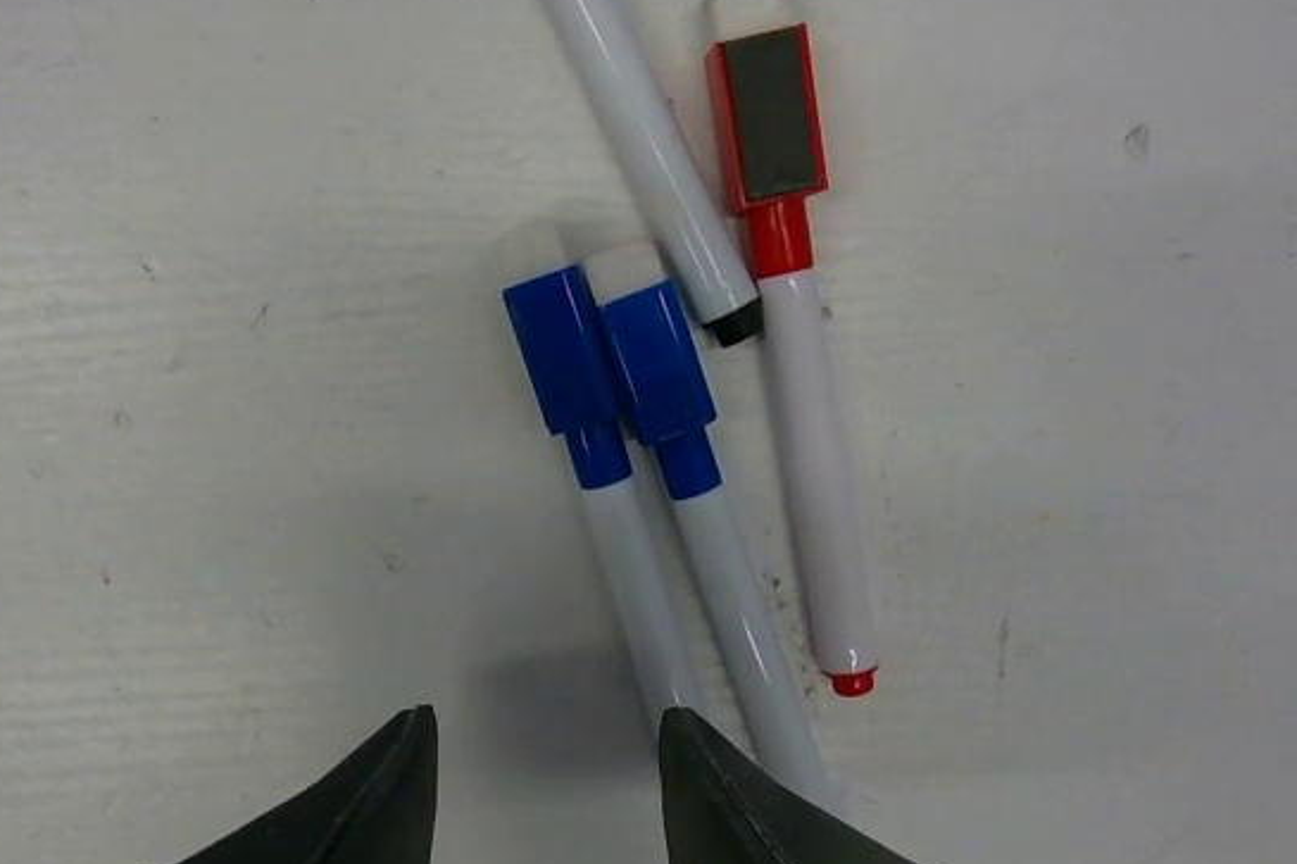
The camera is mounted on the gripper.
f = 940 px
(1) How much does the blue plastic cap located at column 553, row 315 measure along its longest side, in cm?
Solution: roughly 3.4 centimeters
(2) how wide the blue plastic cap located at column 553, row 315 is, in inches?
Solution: roughly 0.4 inches
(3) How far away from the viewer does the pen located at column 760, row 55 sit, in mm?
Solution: roughly 132 millimeters
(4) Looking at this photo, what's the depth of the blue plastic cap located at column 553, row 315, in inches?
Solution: roughly 5.5 inches
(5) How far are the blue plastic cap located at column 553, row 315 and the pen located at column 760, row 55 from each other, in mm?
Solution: roughly 46 millimeters
